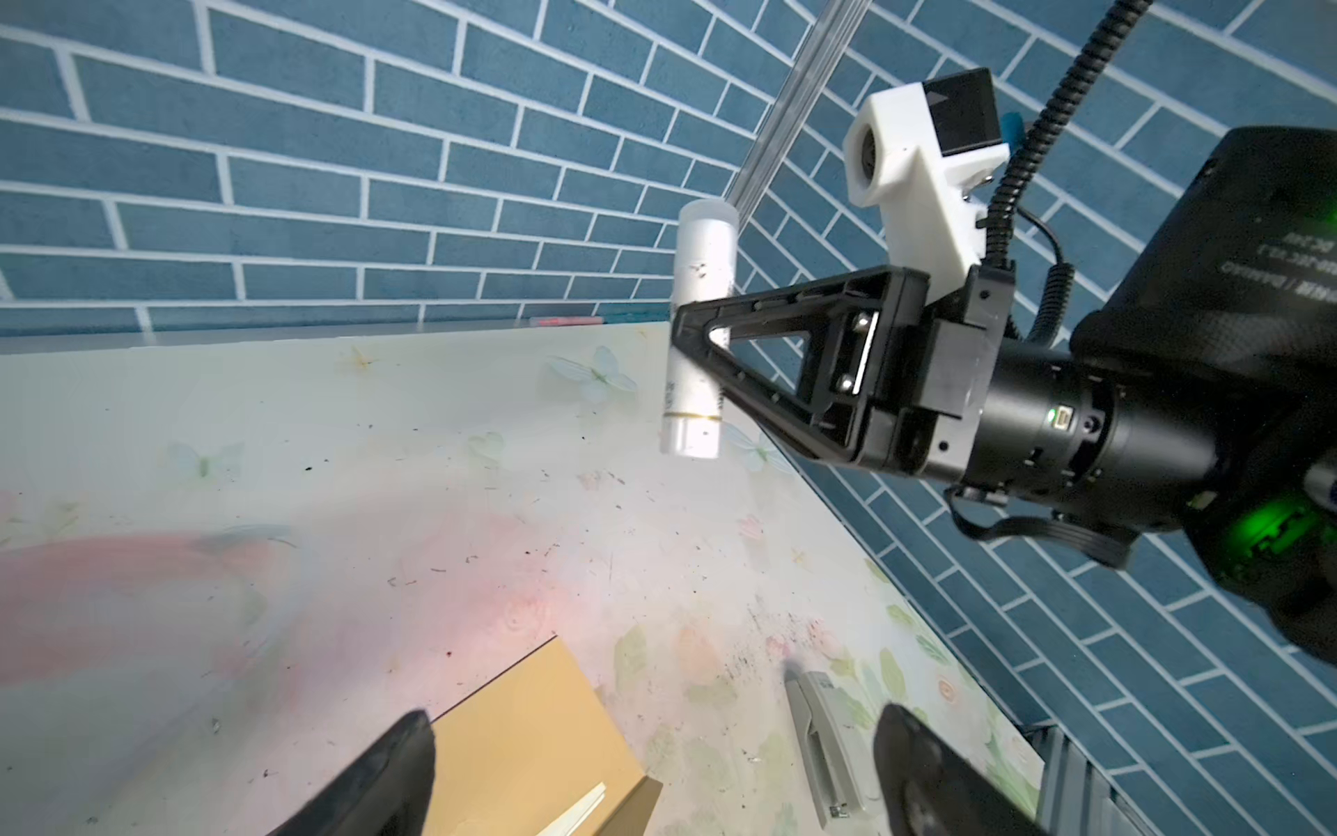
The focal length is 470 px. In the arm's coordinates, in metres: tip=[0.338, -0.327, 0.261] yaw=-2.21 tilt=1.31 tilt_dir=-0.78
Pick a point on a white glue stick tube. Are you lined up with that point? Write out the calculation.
White glue stick tube: pixel (707, 254)
Spot straight below the gripper: below the picture
Error right in the picture ≈ 0.012 m
Error up in the picture ≈ 0.161 m
Picture right, in the arm's axes = (cos(yaw), sin(yaw)) = (cos(-2.21), sin(-2.21)) = (-0.597, -0.803)
Picture up, in the arm's axes = (-sin(yaw), cos(yaw)) = (0.803, -0.597)
Move = error right * picture right + error up * picture up = 0.012 * (-0.597, -0.803) + 0.161 * (0.803, -0.597) = (0.122, -0.106) m
New position = tip + move = (0.338, -0.327) + (0.122, -0.106) = (0.460, -0.433) m
Length of the move = sqrt(0.122^2 + (-0.106)^2) = 0.162 m
Lined up (within 0.02 m)? 0.162 >= 0.02, so no
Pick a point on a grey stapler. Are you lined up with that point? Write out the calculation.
Grey stapler: pixel (822, 746)
Spot straight below the gripper: below the picture
Error right in the picture ≈ 0.274 m
Error up in the picture ≈ 0.090 m
Picture right, in the arm's axes = (cos(yaw), sin(yaw)) = (cos(-2.21), sin(-2.21)) = (-0.597, -0.803)
Picture up, in the arm's axes = (-sin(yaw), cos(yaw)) = (0.803, -0.597)
Move = error right * picture right + error up * picture up = 0.274 * (-0.597, -0.803) + 0.090 * (0.803, -0.597) = (-0.091, -0.274) m
New position = tip + move = (0.338, -0.327) + (-0.091, -0.274) = (0.247, -0.601) m
Length of the move = sqrt((-0.091)^2 + (-0.274)^2) = 0.289 m
Lined up (within 0.02 m)? 0.289 >= 0.02, so no
